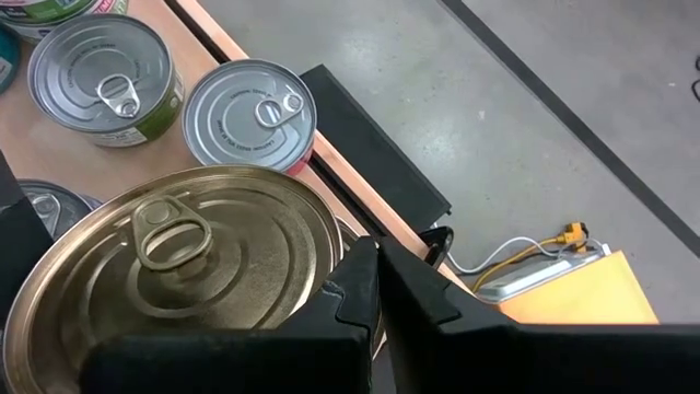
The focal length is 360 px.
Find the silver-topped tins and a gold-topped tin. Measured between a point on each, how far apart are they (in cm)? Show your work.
Silver-topped tins: pixel (104, 76), depth ≈ 22.1 cm
Gold-topped tin: pixel (187, 273), depth ≈ 11.3 cm
Offset in the image plane ≈ 14.2 cm
Depth offset = 22.1 − 11.3 = 10.8 cm
Straight-line distance = √(offset in the image plane² + depth offset²) = √(14.2² + 10.8²) = 17.8 cm
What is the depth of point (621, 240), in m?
1.180
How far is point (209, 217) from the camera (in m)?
0.119
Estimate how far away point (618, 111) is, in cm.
129.4
